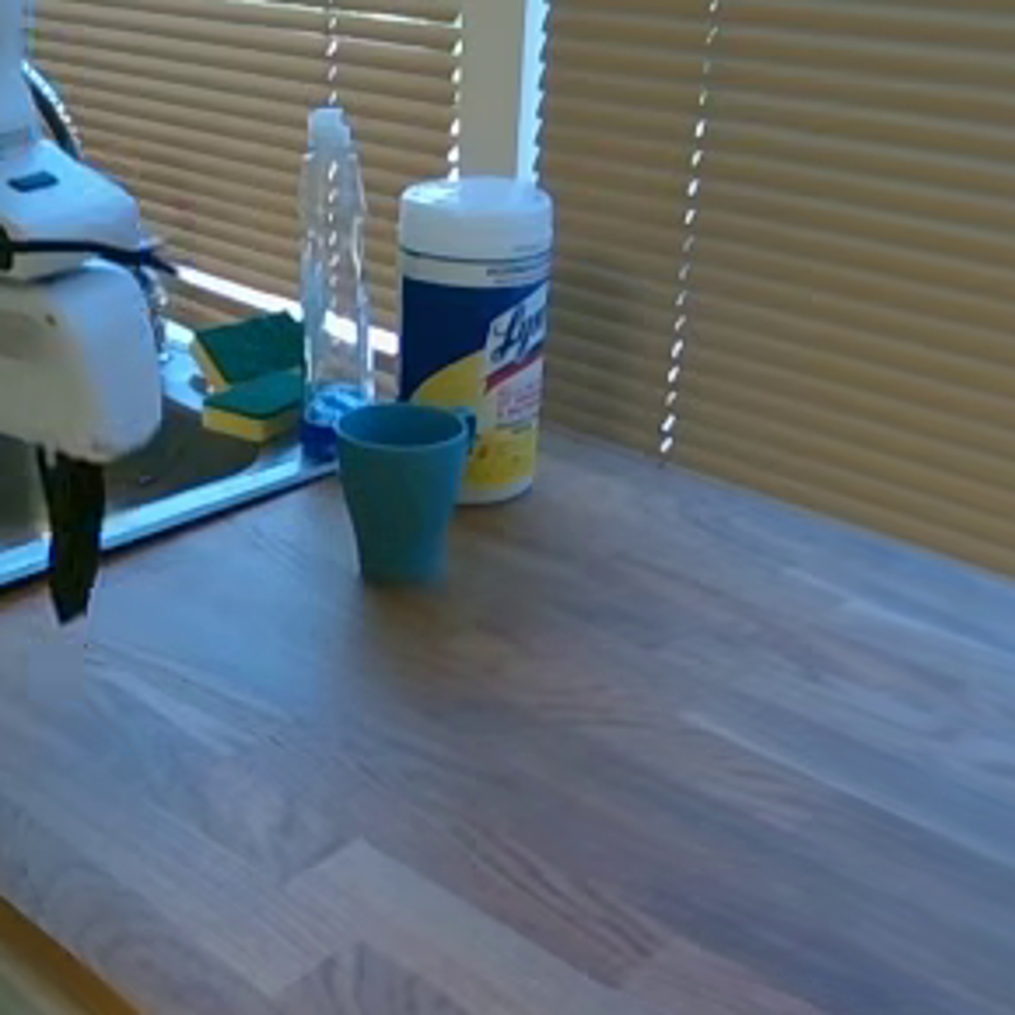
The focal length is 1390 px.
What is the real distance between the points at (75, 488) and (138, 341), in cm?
8.0
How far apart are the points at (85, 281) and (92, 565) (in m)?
0.15
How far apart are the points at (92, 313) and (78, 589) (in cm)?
14.9
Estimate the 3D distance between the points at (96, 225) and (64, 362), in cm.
5.5
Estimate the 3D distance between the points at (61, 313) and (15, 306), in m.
0.02
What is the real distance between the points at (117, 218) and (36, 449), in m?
0.11
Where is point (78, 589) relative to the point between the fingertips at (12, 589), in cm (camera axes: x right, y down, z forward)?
4.0, 0.3, -3.4
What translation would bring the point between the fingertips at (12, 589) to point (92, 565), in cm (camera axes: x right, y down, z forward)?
4.6, -0.9, -3.4
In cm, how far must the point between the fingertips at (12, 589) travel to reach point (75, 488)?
9.4
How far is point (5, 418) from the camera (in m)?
0.60
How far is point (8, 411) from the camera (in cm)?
59.7
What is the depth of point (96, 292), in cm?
55.2
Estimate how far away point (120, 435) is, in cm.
57.1
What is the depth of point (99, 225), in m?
0.55
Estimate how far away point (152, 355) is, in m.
0.57
